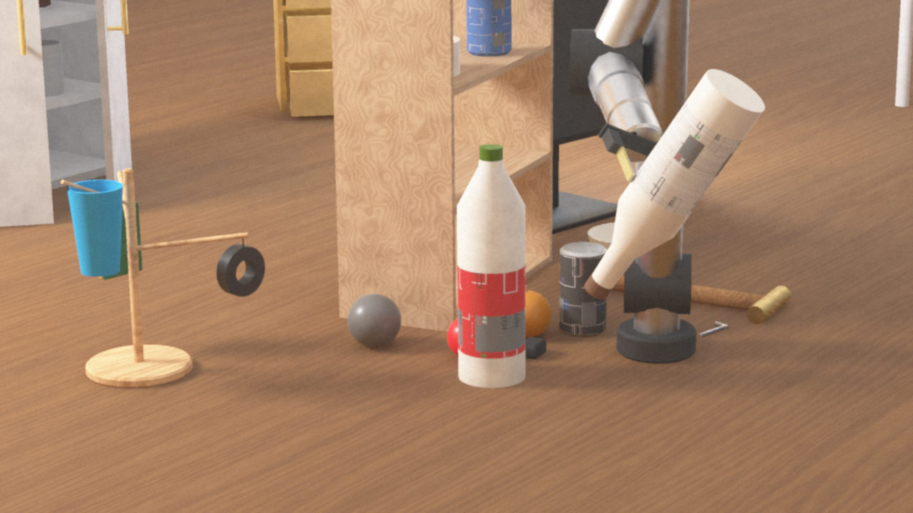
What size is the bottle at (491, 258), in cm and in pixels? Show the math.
True size ≈ 31.7 cm
Endpoints: (491, 144), (491, 387)
Apparent size = 387 - 144 = 243 px
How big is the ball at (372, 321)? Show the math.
True size ≈ 7.2 cm
Endpoints: (355, 339), (393, 301)
Apparent size = √((393 - 355)² + (339 - 301)²) = 54 px
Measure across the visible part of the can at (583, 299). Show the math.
True size ≈ 13.1 cm
Endpoints: (583, 242), (583, 336)
Apparent size = 336 - 242 = 94 px
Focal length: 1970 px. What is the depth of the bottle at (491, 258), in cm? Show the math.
Depth = focal length × true size / apparent size = 1970 × 31.7 / 243 = 257.0 cm
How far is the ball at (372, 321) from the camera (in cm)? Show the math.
Depth = focal length × true size / apparent size = 1970 × 7.2 / 54 = 262.7 cm
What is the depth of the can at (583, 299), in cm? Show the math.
Depth = focal length × true size / apparent size = 1970 × 13.1 / 94 = 274.5 cm
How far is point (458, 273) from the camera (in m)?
2.549
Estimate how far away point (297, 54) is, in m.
4.101
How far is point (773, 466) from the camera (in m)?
2.296
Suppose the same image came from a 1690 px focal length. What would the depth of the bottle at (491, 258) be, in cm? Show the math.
Depth = focal length × true size / apparent size = 1690 × 31.7 / 243 = 220.5 cm
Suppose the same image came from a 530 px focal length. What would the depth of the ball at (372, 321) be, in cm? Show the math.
Depth = focal length × true size / apparent size = 530 × 7.2 / 54 = 70.7 cm
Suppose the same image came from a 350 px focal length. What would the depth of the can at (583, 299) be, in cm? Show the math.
Depth = focal length × true size / apparent size = 350 × 13.1 / 94 = 48.8 cm
